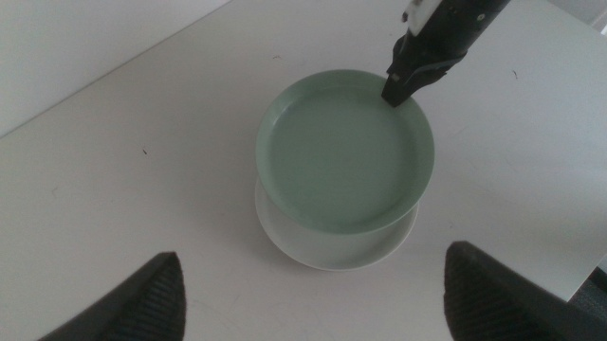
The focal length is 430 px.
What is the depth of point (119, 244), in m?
0.49
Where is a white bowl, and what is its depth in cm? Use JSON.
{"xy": [284, 236], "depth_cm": 48.6}
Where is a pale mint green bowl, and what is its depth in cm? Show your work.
Pixel: (343, 151)
Edge pixels: (256, 152), (433, 152)
Size in the image = 433 − 256 = 177 px
Actual size ≈ 17.8 cm
Depth = focal length × actual size ÷ size in the image = 430 × 17.8 ÷ 177 = 43.2 cm
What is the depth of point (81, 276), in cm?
47.5
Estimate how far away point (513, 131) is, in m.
0.55
